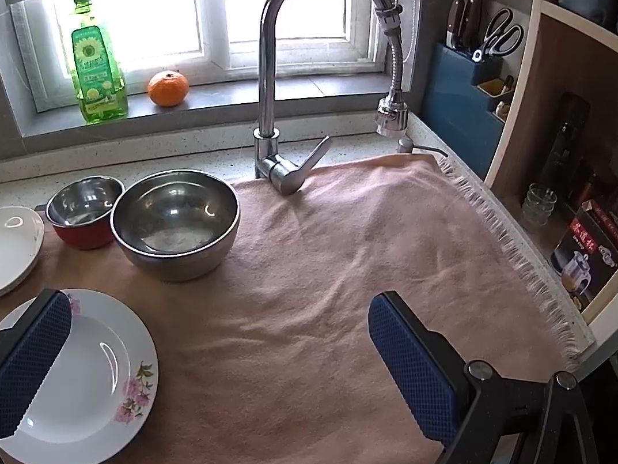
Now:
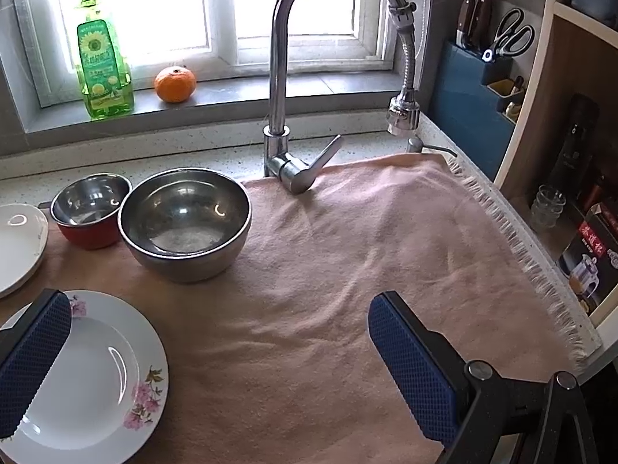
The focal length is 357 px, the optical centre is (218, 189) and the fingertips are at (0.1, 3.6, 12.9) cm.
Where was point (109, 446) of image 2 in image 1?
[100, 440]
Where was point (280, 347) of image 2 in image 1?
[268, 344]
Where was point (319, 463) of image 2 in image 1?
[306, 458]
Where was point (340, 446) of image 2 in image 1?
[328, 442]
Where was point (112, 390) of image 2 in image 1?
[104, 386]
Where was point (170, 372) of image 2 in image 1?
[160, 368]
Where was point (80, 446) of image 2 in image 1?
[73, 440]
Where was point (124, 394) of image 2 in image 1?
[115, 389]
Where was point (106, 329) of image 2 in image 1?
[99, 326]
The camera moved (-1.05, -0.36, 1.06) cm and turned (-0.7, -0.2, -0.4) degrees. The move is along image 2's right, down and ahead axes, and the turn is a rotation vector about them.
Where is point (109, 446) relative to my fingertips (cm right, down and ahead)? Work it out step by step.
In image 1: (100, 440)
Lens distortion: too large to triangulate
Estimated depth ≈ 23.2 cm
Right of the camera ≈ -9.2 cm
Down from the camera ≈ 21.6 cm
From the fingertips = (right, down, depth) - fingertips = (-9.2, 21.6, 23.2) - (0.1, 3.6, 12.9) = (-9.3, 18.0, 10.3) cm
If I closed now, would that point be between the fingertips? no
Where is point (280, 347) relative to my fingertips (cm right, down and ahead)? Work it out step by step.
In image 1: (268, 344)
Lens distortion: too large to triangulate
Estimated depth ≈ 32.2 cm
Right of the camera ≈ 6.0 cm
Down from the camera ≈ 15.5 cm
From the fingertips = (right, down, depth) - fingertips = (6.0, 15.5, 32.2) - (0.1, 3.6, 12.9) = (5.9, 11.9, 19.3) cm
If I closed now, would that point be between the fingertips? no
